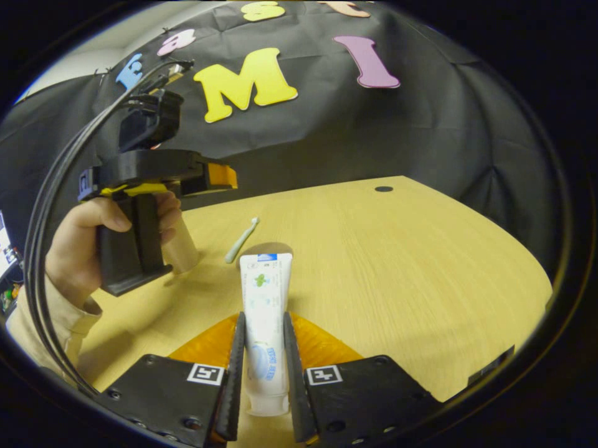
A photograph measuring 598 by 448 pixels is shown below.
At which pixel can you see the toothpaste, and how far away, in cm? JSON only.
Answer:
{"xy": [266, 311], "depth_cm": 12.4}

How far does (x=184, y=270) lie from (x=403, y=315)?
1.086 ft

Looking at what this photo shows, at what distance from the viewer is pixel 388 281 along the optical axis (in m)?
0.207

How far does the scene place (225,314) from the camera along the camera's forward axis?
0.646ft

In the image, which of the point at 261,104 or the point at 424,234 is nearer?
the point at 424,234

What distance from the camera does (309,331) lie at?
0.357ft

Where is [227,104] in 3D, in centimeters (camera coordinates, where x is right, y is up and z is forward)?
(-23.9, 49.9, 57.0)

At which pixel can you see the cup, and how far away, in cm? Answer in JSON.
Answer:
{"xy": [178, 246], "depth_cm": 28.4}

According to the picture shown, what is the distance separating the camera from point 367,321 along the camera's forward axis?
6.37 inches

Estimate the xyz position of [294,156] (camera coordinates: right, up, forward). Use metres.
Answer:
(-0.010, 0.251, 0.625)

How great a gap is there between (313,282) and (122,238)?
0.686 feet

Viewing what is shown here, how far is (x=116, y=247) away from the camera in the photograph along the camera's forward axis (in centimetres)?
10.0

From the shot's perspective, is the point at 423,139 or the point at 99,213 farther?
the point at 423,139

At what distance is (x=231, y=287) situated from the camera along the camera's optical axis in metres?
0.245

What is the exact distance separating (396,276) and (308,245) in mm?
152

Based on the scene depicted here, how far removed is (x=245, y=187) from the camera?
688 millimetres

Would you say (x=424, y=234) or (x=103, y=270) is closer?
(x=103, y=270)

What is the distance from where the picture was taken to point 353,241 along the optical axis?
12.14 inches

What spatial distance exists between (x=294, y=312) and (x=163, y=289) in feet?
0.722
